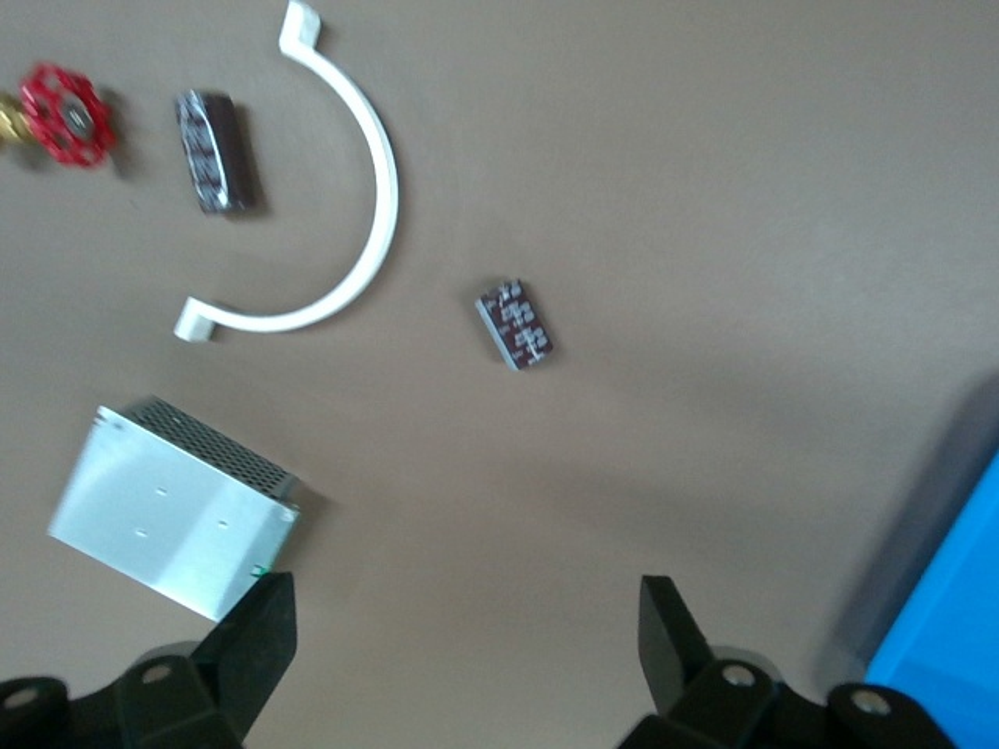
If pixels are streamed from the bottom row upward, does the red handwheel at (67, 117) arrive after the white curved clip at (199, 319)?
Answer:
yes
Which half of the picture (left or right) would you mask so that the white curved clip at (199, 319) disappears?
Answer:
left
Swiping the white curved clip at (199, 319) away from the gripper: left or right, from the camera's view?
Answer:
left
